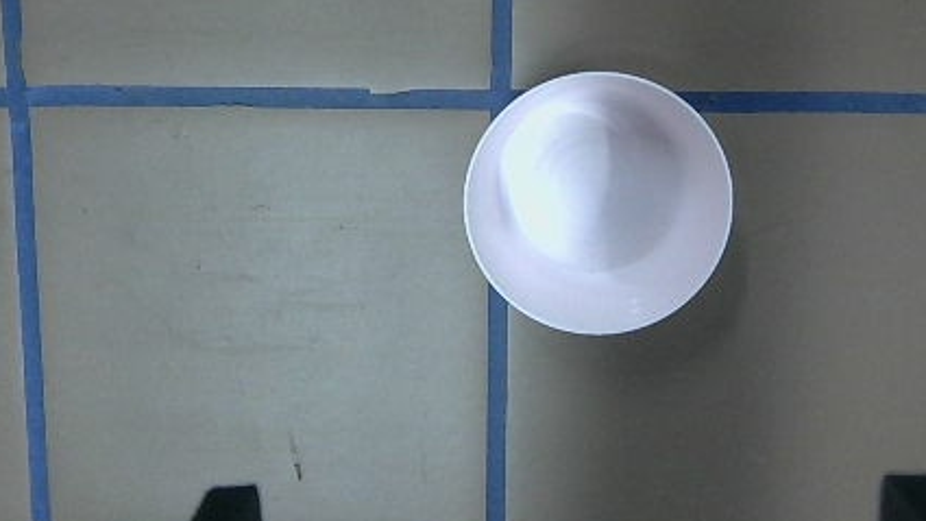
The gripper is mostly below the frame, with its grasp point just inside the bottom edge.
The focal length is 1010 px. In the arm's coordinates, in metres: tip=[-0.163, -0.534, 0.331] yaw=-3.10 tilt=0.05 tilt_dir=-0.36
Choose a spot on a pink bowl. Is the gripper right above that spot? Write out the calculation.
Pink bowl: at (600, 203)
Where the gripper would land: (548, 193)
Error right in the image ≈ 0.025 m
Error up in the image ≈ -0.006 m
Image right, in the arm's axes = (cos(yaw), sin(yaw)) = (cos(-3.10), sin(-3.10)) = (-0.999, -0.042)
Image up, in the arm's axes = (-sin(yaw), cos(yaw)) = (0.042, -0.999)
Move = error right × image right + error up × image up = 0.025 × (-0.999, -0.042) + (-0.006) × (0.042, -0.999) = (-0.025, 0.005) m
Goal = tip + move = (-0.163, -0.534) + (-0.025, 0.005) = (-0.188, -0.529) m
Length of the move = √((-0.025)² + 0.005²) = 0.025 m
Lined up (within 0.02 m)? 0.025 ≥ 0.02, so no
